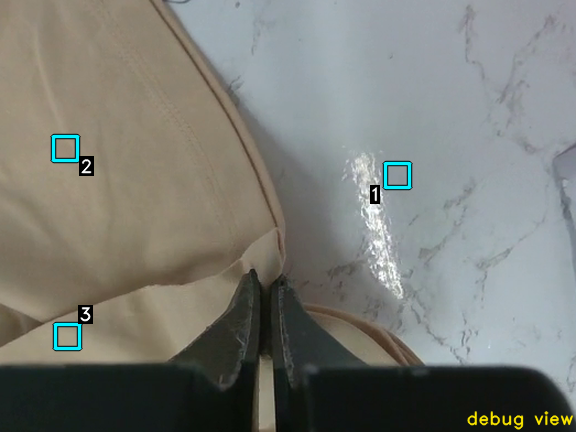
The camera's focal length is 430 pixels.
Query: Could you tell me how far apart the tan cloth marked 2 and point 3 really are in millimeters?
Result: Approximately 86 millimetres.
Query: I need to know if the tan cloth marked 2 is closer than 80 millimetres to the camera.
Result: no
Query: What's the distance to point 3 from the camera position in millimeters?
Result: 192 millimetres.
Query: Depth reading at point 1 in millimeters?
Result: Estimated at 190 millimetres.
